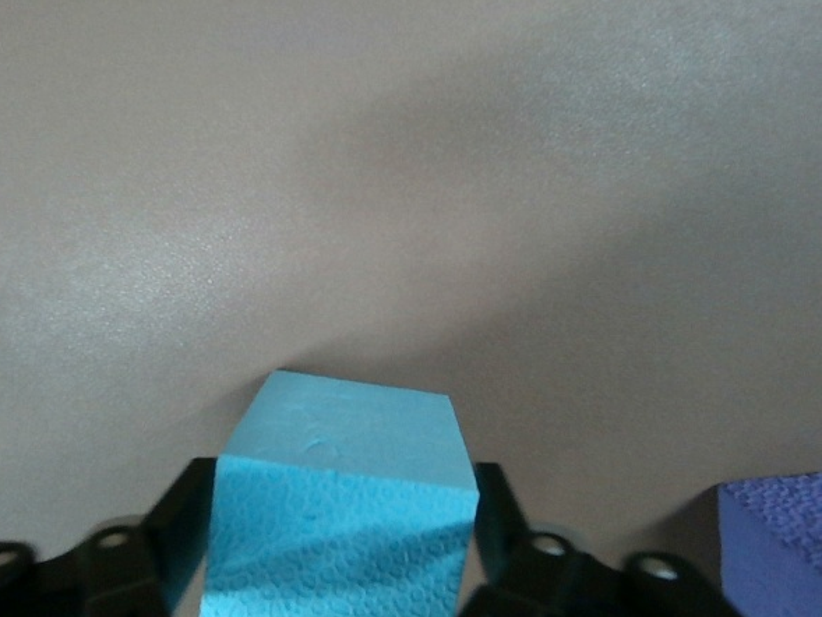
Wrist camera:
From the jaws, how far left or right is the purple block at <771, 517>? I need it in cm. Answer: Right by 13.1cm
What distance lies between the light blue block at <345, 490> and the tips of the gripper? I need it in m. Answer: 0.047m
